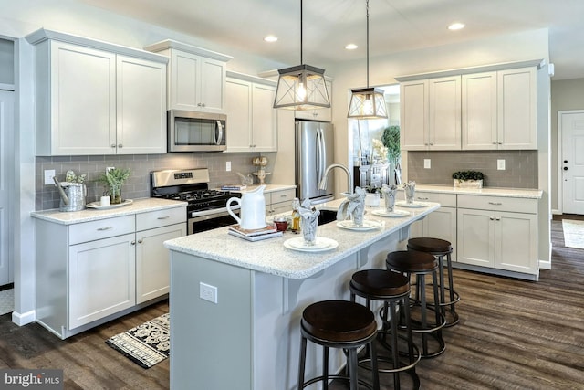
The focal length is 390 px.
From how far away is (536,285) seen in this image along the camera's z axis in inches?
160

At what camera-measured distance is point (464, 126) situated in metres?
4.67

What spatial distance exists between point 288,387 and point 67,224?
1954 mm

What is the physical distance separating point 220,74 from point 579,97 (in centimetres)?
722

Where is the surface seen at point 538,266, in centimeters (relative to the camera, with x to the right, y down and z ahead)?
(270, 78, 422)

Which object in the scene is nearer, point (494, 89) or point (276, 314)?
point (276, 314)

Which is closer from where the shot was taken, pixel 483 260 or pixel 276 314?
pixel 276 314

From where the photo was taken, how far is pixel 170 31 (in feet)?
13.6

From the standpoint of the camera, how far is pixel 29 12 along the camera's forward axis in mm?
3113

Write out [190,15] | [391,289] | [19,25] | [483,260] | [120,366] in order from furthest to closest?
[483,260] → [190,15] → [19,25] → [120,366] → [391,289]

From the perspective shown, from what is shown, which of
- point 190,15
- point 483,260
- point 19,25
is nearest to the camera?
point 19,25

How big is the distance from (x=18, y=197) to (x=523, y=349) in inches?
159

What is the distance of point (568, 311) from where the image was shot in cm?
338

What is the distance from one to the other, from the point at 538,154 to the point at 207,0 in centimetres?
395

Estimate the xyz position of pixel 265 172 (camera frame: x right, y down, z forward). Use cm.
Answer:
(-38, -32, 543)

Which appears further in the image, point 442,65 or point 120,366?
point 442,65

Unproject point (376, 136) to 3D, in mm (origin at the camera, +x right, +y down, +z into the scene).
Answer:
(2277, -1576, 10406)

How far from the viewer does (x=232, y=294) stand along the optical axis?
182 centimetres

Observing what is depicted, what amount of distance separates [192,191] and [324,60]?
2.84 m

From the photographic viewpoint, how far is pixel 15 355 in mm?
2664

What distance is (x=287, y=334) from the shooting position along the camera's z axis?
2016 mm

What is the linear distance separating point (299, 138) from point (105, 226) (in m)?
2.90

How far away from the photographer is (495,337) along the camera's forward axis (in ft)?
9.62
